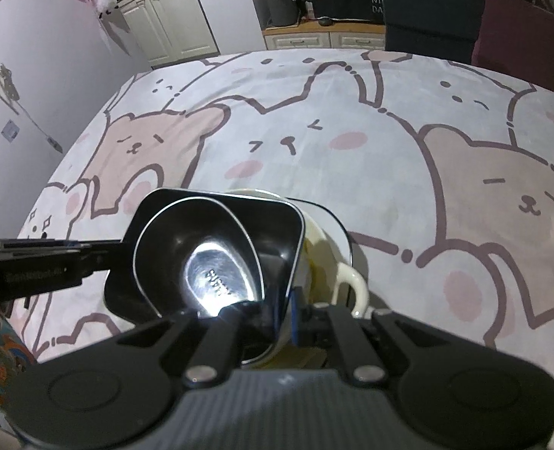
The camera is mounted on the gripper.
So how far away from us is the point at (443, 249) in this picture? 256 mm
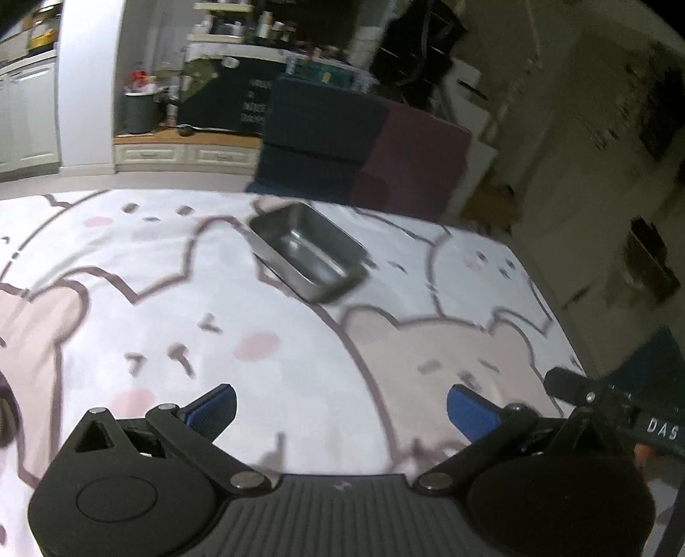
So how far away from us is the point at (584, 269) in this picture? 2027 mm
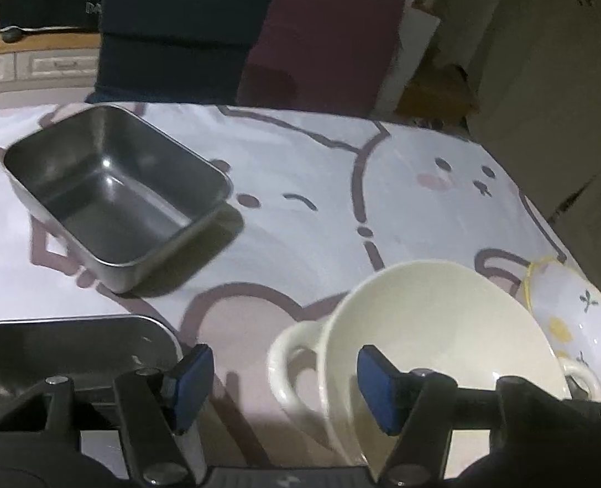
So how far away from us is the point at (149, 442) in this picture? 66 mm
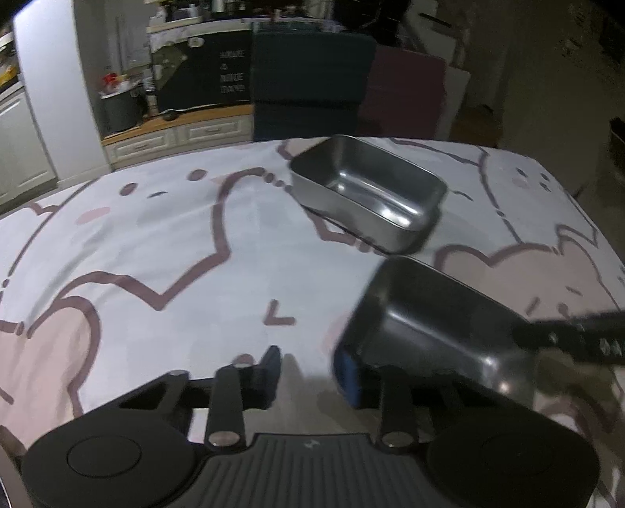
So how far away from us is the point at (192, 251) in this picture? 246 mm
